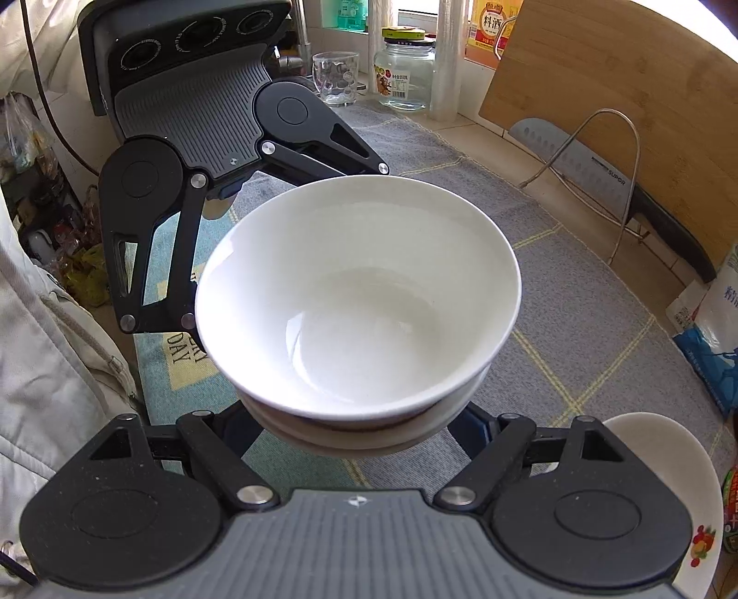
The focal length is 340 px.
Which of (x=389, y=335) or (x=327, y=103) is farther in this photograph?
(x=327, y=103)

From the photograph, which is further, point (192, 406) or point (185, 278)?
point (192, 406)

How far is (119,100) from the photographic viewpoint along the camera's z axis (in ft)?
0.329

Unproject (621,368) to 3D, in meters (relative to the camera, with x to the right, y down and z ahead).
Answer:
(0.223, 0.045, 0.225)

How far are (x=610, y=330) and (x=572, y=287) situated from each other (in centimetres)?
5.5

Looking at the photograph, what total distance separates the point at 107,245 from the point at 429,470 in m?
0.210

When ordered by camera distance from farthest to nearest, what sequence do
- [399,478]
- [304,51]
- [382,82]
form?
[304,51], [382,82], [399,478]

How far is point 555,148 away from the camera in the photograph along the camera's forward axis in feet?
1.029

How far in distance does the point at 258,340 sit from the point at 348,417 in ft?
0.191

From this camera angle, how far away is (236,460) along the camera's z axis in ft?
0.223

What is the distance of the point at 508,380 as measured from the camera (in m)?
0.226

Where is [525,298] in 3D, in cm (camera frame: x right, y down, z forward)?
(14.4, -1.4, 26.9)

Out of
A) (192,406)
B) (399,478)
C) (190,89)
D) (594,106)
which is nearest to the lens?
(190,89)

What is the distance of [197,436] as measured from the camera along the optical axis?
7.7 centimetres

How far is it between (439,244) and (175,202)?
11.5 centimetres

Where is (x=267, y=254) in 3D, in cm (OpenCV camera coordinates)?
(-3.6, -2.5, 13.2)

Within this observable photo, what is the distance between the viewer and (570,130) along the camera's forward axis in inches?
11.51

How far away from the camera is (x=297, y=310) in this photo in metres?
0.142

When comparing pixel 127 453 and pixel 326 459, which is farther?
pixel 326 459

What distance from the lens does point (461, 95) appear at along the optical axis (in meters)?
0.484

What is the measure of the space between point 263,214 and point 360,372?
0.238 ft

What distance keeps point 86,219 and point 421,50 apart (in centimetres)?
193.4

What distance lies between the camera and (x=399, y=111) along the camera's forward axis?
510 mm
